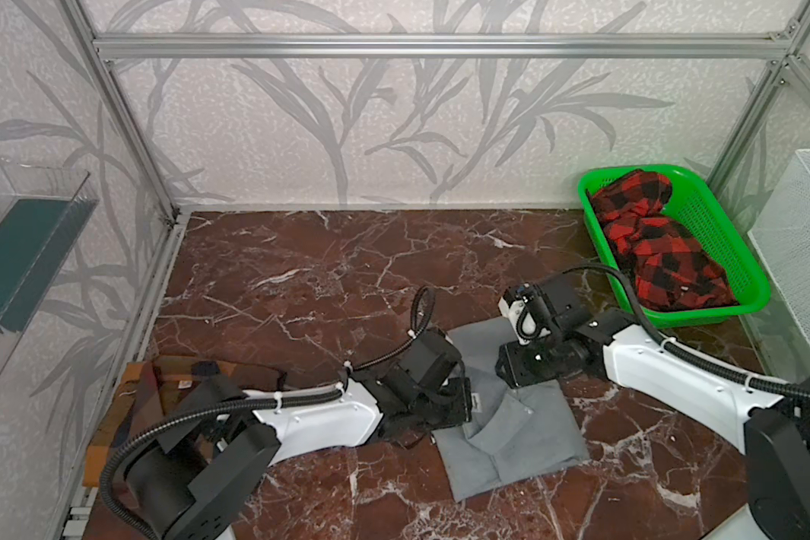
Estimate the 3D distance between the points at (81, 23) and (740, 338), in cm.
128.1
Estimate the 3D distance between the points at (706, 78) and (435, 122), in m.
0.52
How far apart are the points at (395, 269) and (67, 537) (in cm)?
69.6
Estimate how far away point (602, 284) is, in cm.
110.9
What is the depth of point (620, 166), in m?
1.21
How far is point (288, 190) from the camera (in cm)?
125.8
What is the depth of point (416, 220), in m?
1.23
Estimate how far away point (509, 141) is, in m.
1.17
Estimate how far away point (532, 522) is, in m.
0.83
